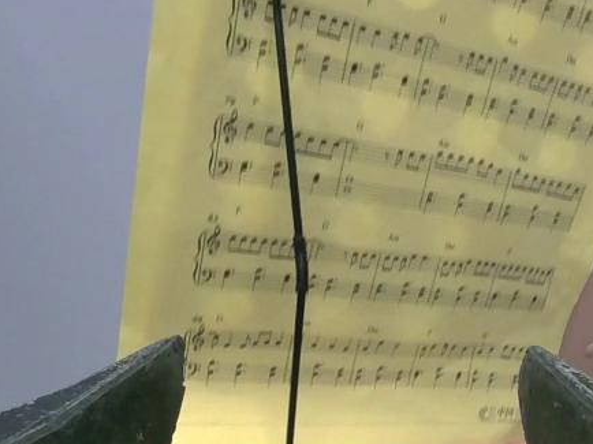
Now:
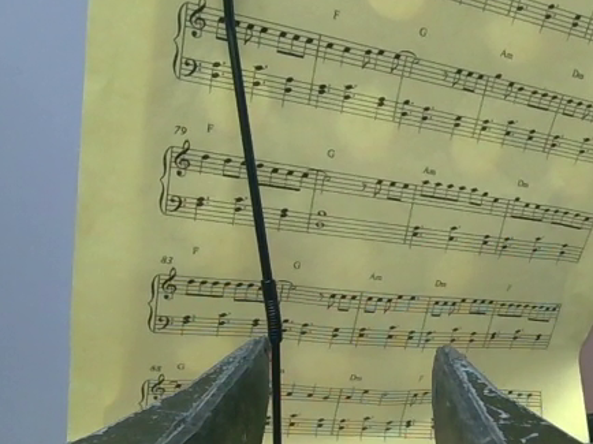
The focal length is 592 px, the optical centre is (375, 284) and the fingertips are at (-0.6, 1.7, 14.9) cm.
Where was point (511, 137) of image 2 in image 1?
[515, 115]
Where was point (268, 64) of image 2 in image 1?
[308, 44]
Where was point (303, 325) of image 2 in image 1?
[328, 281]
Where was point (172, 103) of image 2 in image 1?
[224, 76]
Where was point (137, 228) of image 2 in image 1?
[188, 189]
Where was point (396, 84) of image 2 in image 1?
[418, 64]
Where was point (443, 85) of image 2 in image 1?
[458, 67]
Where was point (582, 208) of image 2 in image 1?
[573, 180]
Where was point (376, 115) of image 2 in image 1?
[400, 92]
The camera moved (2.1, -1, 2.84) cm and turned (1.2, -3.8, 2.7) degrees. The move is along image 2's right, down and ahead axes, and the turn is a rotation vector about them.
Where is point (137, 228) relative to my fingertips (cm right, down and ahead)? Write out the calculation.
Same point in image 1: (188, 189)
Lens distortion: small
Without the rotation = (188, 189) rotated by (-1.2, 3.8, -2.7) degrees = (227, 211)
Parallax in x = 227 - 137 = 90 px
Pixels from centre = 227 - 375 = -148 px
Depth = (focal length · move right - pixels from centre · move ahead) / parallax = (592 · 2.1 - (-148) · 2.84) / 90 = (1243.2 - (-420.32)) / 90 = 1663.52 / 90 = 18.5 cm
Right of the camera = (x - centre x) · depth / focal length = (137 - 375) · 18.5 / 592 = -7.4 cm
Down from the camera = (y - centre y) · depth / focal length = (228 - 284) · 18.5 / 592 = -1.8 cm
Offset = (right, down, depth) - fingertips = (-7.4, -1.8, 18.5) - (-0.6, 1.7, 14.9) = (-6.8, -3.5, 3.6) cm
Would the fingertips close on that exact spot? no
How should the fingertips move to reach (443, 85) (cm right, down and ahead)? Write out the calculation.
Same point in image 1: (458, 67)
Lens distortion: small
Without the rotation = (458, 67) rotated by (-1.2, 3.8, -2.7) degrees = (488, 74)
Parallax in x = 488 - 443 = 45 px
Pixels from centre = 488 - 375 = 113 px
Depth = (focal length · move right - pixels from centre · move ahead) / parallax = (592 · 2.1 - 113 · 2.84) / 45 = (1243.2 - 320.92) / 45 = 922.28 / 45 = 20.5 cm
Right of the camera = (x - centre x) · depth / focal length = (443 - 375) · 20.5 / 592 = 2.4 cm
Down from the camera = (y - centre y) · depth / focal length = (85 - 284) · 20.5 / 592 = -6.9 cm
Offset = (right, down, depth) - fingertips = (2.4, -6.9, 20.5) - (-0.6, 1.7, 14.9) = (3.0, -8.6, 5.6) cm
Would the fingertips close on that exact spot? no
